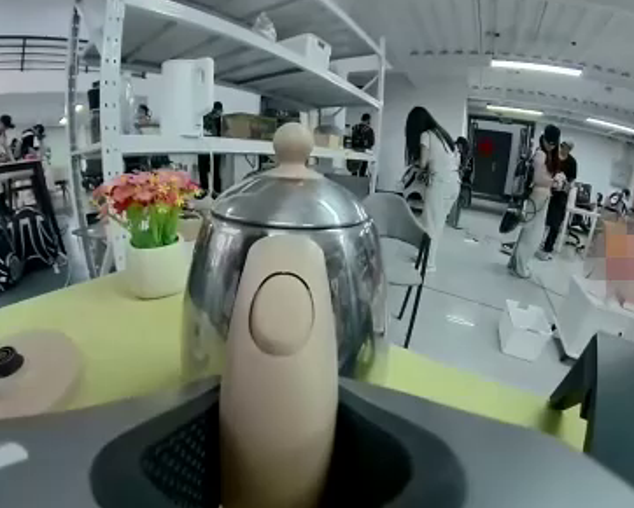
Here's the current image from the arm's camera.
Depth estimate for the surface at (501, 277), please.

about 2.563 metres

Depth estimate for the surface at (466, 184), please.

about 4.020 metres

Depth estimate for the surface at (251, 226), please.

about 0.128 metres

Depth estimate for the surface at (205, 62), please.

about 0.658 metres

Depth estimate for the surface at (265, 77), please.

about 1.334 metres

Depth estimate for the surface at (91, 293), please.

about 0.339 metres

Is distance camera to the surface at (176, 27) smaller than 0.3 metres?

no

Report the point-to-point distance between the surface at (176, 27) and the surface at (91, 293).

about 0.933 metres

